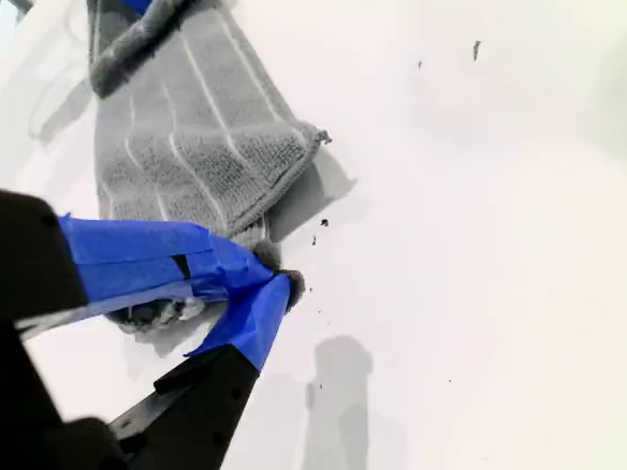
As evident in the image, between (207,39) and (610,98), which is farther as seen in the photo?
(207,39)

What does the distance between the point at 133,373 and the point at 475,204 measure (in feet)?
0.52

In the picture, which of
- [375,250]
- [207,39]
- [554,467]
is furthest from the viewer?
[207,39]

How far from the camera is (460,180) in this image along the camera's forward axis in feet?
0.54

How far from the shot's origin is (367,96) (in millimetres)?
199

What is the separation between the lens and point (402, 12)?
0.662 feet

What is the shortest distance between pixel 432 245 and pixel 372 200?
0.102ft

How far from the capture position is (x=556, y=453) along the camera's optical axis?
0.416ft

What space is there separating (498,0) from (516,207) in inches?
3.21

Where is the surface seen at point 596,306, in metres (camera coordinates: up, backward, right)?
(-0.019, -0.131, 0.076)

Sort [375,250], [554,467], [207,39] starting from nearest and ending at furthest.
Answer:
1. [554,467]
2. [375,250]
3. [207,39]

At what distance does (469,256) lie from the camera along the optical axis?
0.508 feet

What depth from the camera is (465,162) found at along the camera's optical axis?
0.17 meters

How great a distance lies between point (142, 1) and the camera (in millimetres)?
285

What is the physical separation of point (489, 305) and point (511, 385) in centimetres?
2.4

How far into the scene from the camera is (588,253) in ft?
0.45

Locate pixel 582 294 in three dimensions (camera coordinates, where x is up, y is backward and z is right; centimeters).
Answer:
(-1.6, -13.4, 7.4)

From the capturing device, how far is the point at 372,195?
7.21 inches

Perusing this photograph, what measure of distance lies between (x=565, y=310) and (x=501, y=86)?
78 millimetres

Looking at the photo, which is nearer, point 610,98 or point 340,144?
point 610,98

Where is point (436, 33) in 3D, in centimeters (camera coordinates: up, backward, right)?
(7.8, -18.8, 4.8)

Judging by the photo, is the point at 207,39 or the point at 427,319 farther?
the point at 207,39

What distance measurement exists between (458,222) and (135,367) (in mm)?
151
